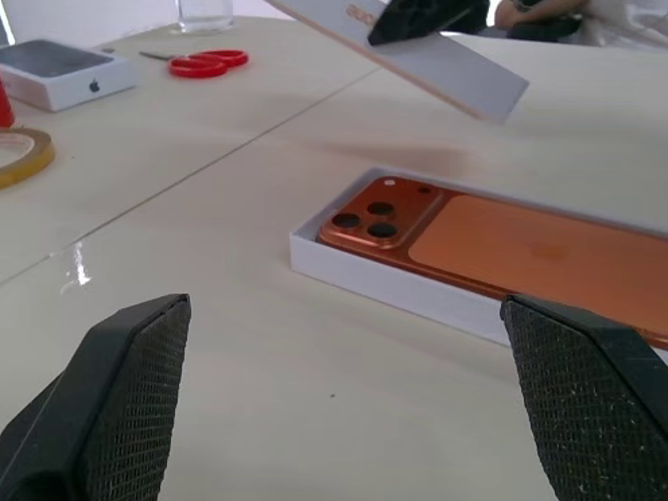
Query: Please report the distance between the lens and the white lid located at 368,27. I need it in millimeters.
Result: 306 millimeters
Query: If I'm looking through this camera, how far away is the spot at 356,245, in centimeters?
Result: 24.6 centimeters
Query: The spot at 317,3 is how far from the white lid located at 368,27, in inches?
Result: 1.3 inches
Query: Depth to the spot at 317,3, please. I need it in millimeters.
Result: 305 millimeters
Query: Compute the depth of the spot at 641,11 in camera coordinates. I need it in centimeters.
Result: 102.3 centimeters
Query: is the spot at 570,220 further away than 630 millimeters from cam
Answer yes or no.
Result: no
